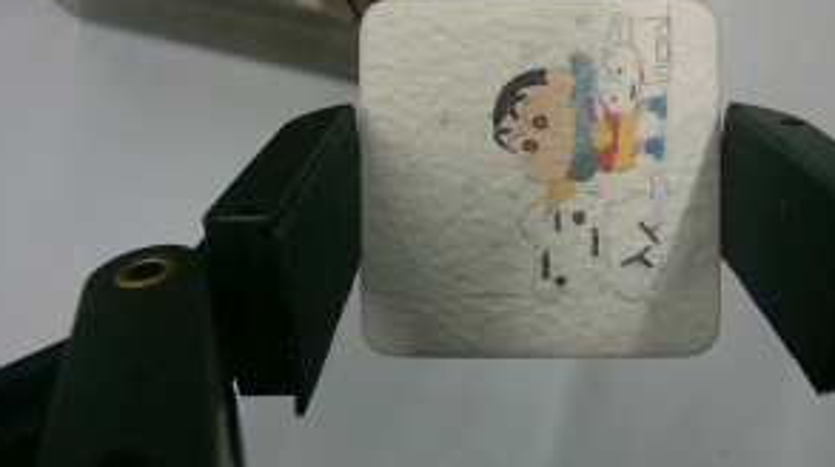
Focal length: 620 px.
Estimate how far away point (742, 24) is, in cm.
21.7
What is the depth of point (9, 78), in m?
0.235
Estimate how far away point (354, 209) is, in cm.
9.5
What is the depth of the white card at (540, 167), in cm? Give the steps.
True span ≈ 5.5 cm
Edges: (540, 1), (540, 354)
Apparent span = 354 − 1 = 353 px
Distance = focal length × true span ÷ apparent span = 620 × 5.5 ÷ 353 = 9.7 cm
